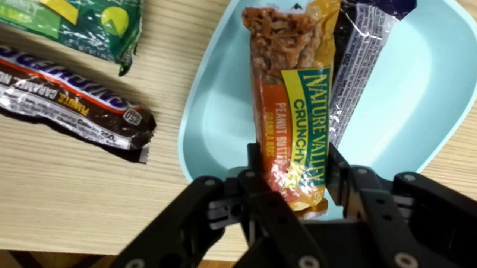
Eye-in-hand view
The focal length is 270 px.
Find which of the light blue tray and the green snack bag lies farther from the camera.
The light blue tray
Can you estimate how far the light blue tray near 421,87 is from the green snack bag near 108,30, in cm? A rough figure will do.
22 centimeters
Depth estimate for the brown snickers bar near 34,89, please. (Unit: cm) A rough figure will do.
16 centimeters
